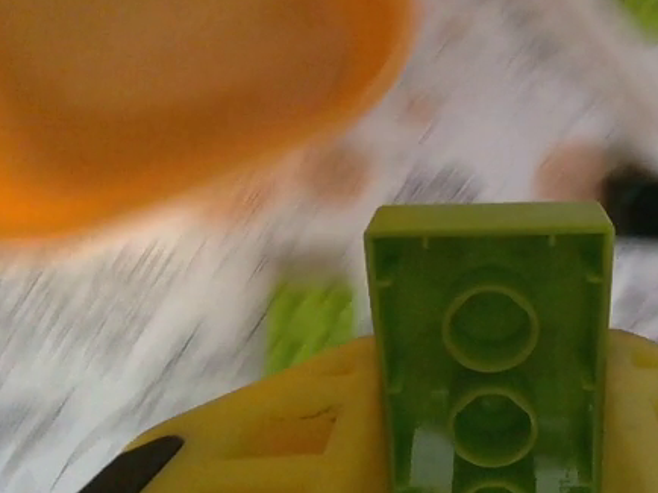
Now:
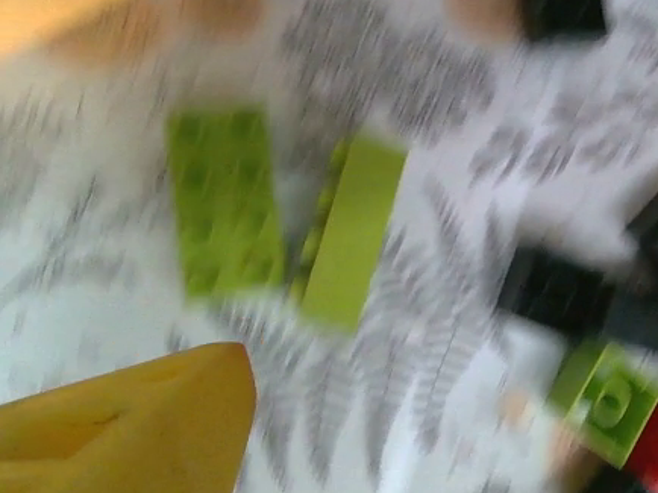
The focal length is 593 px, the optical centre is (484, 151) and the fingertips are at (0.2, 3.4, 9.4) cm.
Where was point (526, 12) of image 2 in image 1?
[608, 209]
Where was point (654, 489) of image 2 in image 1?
out of view
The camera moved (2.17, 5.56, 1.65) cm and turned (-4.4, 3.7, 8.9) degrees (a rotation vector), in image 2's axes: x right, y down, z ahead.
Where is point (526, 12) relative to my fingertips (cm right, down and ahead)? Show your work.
Same point in image 1: (608, 209)
Lens distortion: small
With the camera's turn undone = (608, 209) rotated by (4.4, -3.7, -8.9) degrees = (572, 146)
Disparity in y = 146 - 12 = 134 px
Pixels from centre = 146 - 151 = -5 px
Depth = (focal length * move down - pixels from centre * move ahead) / disparity = (593 * 5.56 - (-5) * 1.65) / 134 = (3297.08 - (-8.25)) / 134 = 3305.33 / 134 = 24.7 cm
Right of the camera = (x - centre x) * depth / focal length = (526 - 484) * 24.7 / 593 = 1.7 cm
Down from the camera = (y - centre y) * depth / focal length = (12 - 151) * 24.7 / 593 = -5.8 cm
From the fingertips = (right, down, depth) - fingertips = (1.7, -5.8, 24.7) - (0.2, 3.4, 9.4) = (1.5, -9.2, 15.3) cm
If I closed now, would that point be between the fingertips? no
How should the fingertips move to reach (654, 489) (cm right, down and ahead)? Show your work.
Same point in image 1: out of view, so can't triangulate
Estimated depth: about 22.2 cm
Right of the camera: about 6.4 cm
Down from the camera: about 12.8 cm
From the fingertips = (right, down, depth) - fingertips = (6.4, 12.8, 22.2) - (0.2, 3.4, 9.4) = (6.2, 9.4, 12.8) cm
If I closed now, would that point be between the fingertips? no
